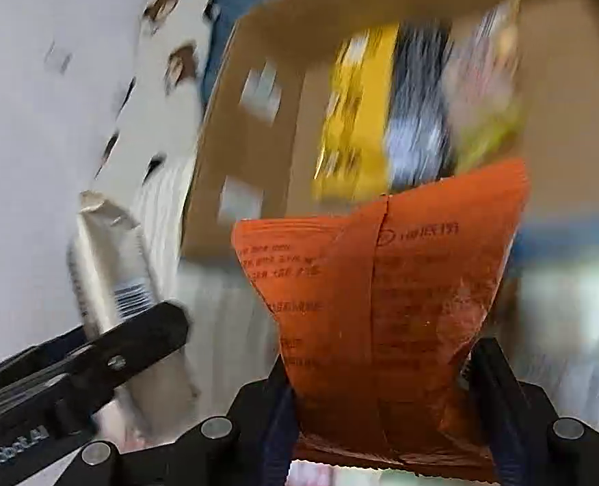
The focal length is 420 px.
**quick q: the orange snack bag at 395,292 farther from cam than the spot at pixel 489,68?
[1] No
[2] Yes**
[1]

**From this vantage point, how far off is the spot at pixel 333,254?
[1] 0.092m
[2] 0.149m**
[1]

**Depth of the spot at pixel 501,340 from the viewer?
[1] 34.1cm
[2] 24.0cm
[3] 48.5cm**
[2]

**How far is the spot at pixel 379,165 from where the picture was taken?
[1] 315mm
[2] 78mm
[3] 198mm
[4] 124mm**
[1]

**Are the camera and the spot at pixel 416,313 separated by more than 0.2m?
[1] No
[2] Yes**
[1]

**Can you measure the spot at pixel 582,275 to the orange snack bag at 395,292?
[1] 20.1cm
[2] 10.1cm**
[1]

